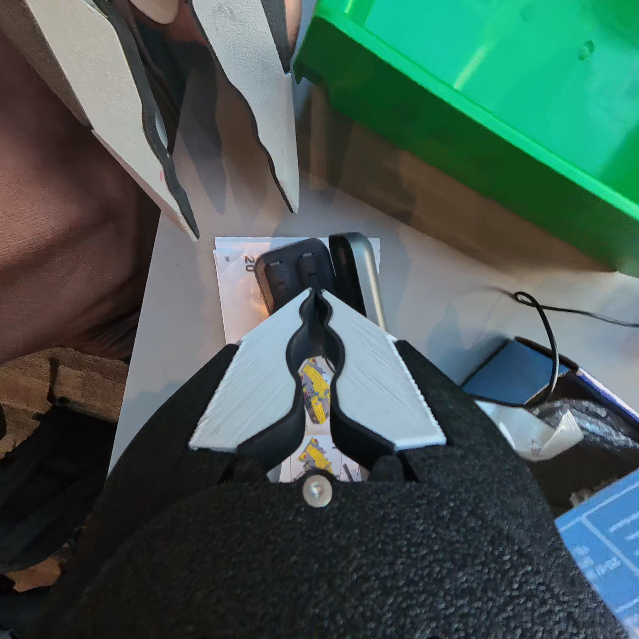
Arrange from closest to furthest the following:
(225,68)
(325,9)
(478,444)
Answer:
(478,444) < (325,9) < (225,68)

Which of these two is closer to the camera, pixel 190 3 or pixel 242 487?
pixel 242 487

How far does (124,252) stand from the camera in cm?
22.0

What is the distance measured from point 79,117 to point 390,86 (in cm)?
13.0

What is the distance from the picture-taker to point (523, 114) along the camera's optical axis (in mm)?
180

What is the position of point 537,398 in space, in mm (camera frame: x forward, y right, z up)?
(192, 156, -56)

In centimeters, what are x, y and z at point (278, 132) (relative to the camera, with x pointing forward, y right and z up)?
(13.1, -2.0, 9.1)

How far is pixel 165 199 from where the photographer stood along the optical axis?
0.455ft

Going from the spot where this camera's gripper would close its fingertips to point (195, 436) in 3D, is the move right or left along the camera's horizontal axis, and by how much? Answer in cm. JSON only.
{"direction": "left", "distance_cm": 3.0}

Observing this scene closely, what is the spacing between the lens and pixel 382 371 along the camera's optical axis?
3.33 inches

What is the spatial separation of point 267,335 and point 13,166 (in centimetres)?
19.4

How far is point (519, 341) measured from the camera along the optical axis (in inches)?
8.98

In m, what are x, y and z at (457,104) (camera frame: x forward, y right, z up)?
(0.096, 0.049, 0.077)

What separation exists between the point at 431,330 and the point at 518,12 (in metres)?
0.210

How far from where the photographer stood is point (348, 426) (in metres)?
0.069

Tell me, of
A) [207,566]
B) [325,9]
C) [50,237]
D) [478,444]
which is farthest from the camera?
[50,237]

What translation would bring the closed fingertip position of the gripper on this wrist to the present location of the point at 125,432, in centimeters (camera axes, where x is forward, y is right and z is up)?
(11.4, -19.3, -12.7)

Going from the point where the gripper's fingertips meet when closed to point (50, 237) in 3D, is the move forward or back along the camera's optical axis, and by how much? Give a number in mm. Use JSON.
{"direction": "forward", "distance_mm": 25}

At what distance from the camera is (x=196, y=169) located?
19.1cm

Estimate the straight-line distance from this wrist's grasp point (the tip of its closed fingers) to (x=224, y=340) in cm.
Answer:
12.2

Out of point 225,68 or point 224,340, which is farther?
point 224,340

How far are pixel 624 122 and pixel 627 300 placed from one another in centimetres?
13.6

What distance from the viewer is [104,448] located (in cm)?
98.1

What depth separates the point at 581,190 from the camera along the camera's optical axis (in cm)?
11.0

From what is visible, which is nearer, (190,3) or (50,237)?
(190,3)

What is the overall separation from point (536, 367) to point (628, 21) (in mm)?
223

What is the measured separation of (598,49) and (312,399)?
311 millimetres
